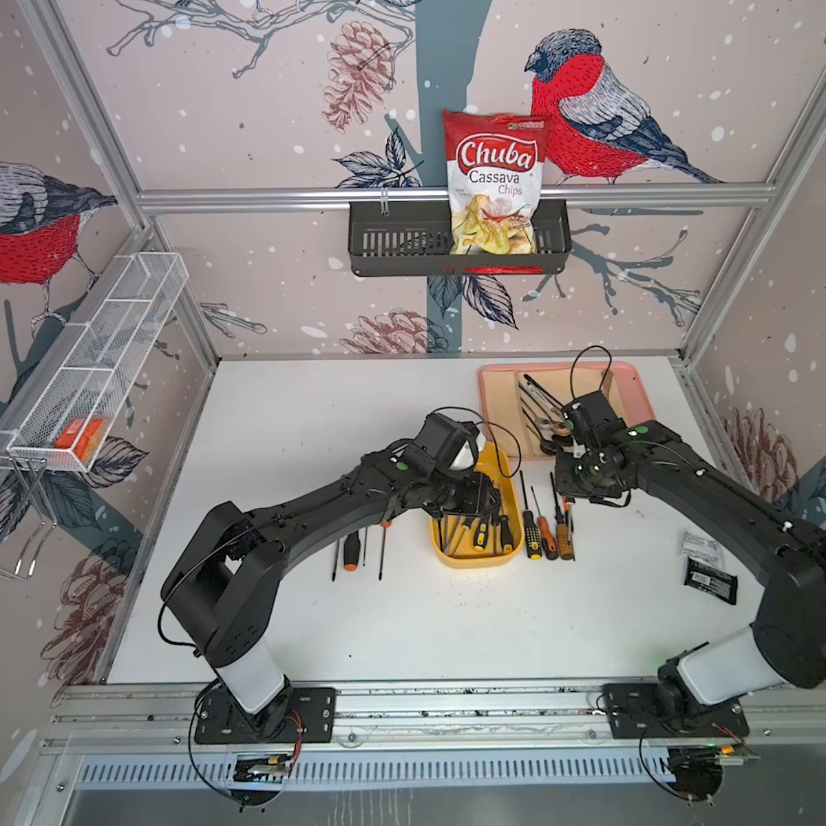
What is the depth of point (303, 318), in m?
1.20
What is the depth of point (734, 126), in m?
0.89
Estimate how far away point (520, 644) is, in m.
0.83
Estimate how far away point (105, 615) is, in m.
0.87
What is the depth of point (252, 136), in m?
0.89
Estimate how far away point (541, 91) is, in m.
0.85
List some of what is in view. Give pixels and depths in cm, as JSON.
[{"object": "large orange black screwdriver", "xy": [386, 524], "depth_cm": 94.3}, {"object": "black orange-tipped screwdriver", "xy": [352, 548], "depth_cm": 89.4}, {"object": "slim orange black screwdriver", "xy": [546, 539], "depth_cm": 90.9}, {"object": "white wire mesh shelf", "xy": [63, 424], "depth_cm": 71.5}, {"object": "Chuba cassava chips bag", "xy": [495, 164], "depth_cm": 83.2}, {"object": "orange item in shelf", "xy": [82, 436], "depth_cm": 65.2}]
